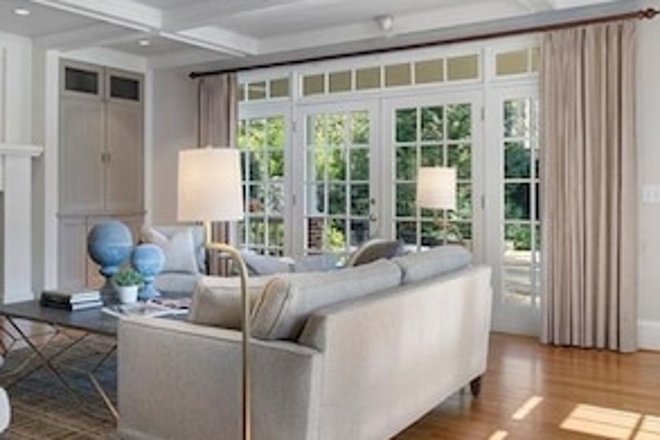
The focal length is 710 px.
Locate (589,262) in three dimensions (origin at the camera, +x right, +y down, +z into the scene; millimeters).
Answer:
(1789, 284, 5486)

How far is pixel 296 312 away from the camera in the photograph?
2544mm

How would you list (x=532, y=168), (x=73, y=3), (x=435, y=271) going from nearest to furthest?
(x=435, y=271), (x=73, y=3), (x=532, y=168)

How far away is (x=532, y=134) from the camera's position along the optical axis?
584 centimetres

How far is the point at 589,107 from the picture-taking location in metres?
5.45

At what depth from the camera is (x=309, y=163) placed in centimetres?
691

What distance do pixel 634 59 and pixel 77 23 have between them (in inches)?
167

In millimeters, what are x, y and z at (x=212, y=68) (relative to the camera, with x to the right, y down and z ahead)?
(-1227, -1573, 7221)

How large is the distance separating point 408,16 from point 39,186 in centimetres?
366

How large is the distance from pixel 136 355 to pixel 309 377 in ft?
2.51

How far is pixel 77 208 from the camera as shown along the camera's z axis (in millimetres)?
6690

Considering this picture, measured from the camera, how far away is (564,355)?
208 inches

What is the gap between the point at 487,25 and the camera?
19.0ft

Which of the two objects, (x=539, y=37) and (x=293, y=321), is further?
(x=539, y=37)

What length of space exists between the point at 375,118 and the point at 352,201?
31.0 inches

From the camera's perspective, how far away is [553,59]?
5581 millimetres

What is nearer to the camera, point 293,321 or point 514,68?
point 293,321

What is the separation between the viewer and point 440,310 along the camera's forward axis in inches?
136

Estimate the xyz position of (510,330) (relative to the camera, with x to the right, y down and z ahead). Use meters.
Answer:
(1.37, 0.85, 6.03)

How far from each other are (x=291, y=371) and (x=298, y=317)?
8.0 inches

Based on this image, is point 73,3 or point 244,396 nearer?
point 244,396

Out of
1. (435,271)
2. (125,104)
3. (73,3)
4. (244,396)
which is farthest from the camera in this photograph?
(125,104)

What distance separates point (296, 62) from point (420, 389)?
427cm
